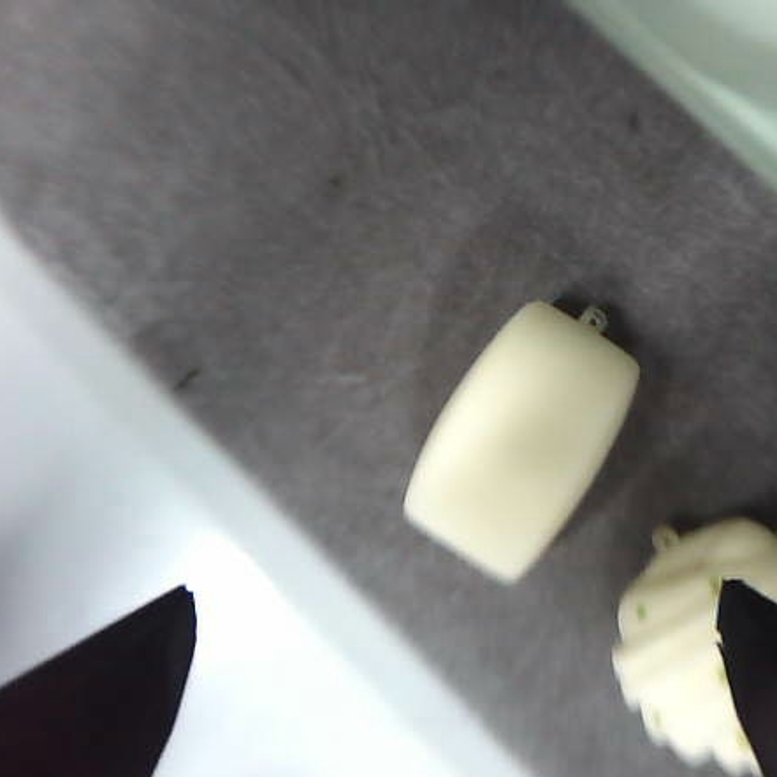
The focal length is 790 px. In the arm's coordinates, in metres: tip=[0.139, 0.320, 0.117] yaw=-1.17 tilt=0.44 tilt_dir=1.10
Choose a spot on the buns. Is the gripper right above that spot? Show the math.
Buns: pixel (524, 442)
Where the gripper would land: (530, 542)
Offset right in the image ≈ -0.001 m
Offset up in the image ≈ 0.022 m
Image right, in the arm's axes = (cos(yaw), sin(yaw)) = (cos(-1.17), sin(-1.17)) = (0.390, -0.921)
Image up, in the arm's axes = (-sin(yaw), cos(yaw)) = (0.921, 0.390)
Move = offset right × image right + offset up × image up = -0.001 × (0.390, -0.921) + 0.022 × (0.921, 0.390) = (0.020, 0.010) m
Goal = tip + move = (0.139, 0.320) + (0.020, 0.010) = (0.159, 0.330) m
Distance to move = √(0.020² + 0.010²) = 0.022 m
Lined up (within 0.02 m)? 0.022 ≥ 0.02, so no
